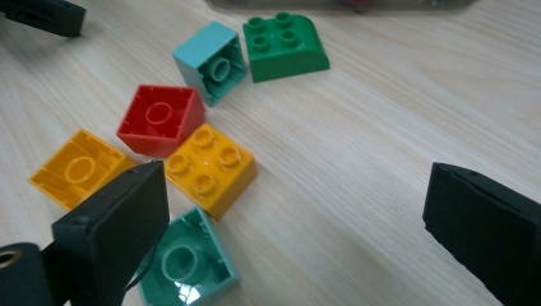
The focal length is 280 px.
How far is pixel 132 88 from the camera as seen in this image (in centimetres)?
17.6

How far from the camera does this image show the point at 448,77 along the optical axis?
162 millimetres

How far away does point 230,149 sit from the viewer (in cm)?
12.5

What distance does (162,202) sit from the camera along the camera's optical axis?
8.1cm

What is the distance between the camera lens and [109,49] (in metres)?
0.20

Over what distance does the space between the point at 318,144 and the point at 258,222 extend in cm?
5.1

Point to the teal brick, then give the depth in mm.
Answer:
(184, 264), 112 mm

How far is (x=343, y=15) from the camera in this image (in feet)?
0.64

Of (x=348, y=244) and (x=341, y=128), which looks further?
(x=341, y=128)

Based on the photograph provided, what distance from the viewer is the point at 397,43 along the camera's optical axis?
6.98 inches

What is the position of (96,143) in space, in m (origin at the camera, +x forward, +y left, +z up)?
(0.133, 0.084, 0.004)

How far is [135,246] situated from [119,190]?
0.048 feet

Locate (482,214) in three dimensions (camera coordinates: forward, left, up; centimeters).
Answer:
(6.7, -5.2, -1.5)

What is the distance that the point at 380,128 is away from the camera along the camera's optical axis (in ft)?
0.49

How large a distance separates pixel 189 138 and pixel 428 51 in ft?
0.51

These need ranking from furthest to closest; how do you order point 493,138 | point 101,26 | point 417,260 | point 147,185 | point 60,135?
point 101,26, point 60,135, point 493,138, point 417,260, point 147,185

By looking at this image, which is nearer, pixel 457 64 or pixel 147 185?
pixel 147 185

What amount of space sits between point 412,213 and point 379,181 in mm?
20
